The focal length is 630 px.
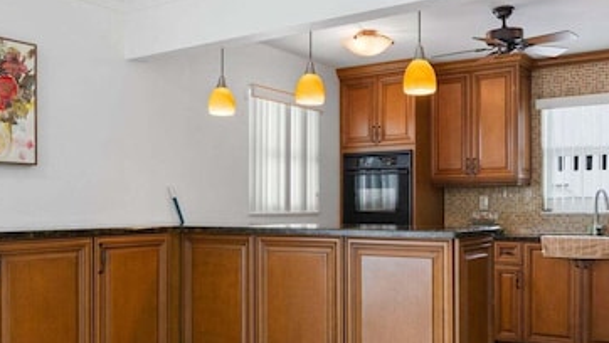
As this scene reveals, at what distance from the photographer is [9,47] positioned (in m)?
3.29

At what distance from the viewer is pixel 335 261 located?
2.98 m

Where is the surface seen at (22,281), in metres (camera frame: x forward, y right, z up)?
(2.89, -1.26, -0.50)

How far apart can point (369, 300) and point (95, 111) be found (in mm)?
1932

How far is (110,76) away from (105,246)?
109cm

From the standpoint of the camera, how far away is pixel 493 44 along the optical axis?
4136 millimetres

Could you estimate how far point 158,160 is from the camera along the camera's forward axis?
4.09 meters

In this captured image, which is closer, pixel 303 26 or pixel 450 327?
pixel 450 327

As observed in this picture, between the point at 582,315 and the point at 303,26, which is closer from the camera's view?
the point at 303,26

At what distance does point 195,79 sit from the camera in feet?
14.4

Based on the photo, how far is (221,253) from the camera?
11.3ft

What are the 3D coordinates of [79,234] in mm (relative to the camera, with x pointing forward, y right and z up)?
(3131, -1085, -309)

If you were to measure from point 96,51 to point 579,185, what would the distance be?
4.04 meters

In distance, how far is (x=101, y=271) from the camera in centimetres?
322

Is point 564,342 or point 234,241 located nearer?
point 234,241

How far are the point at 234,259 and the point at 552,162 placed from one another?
3.43 meters

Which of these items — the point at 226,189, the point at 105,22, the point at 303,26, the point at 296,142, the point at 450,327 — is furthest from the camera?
the point at 296,142

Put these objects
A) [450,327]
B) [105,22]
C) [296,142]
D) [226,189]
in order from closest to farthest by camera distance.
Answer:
1. [450,327]
2. [105,22]
3. [226,189]
4. [296,142]

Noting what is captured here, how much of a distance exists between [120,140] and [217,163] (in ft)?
2.94

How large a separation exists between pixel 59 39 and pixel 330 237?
1.85 metres

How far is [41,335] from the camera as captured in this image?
2964 millimetres

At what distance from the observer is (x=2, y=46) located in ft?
10.7

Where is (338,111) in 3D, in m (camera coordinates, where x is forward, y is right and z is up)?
(6.19, 0.34, 0.58)
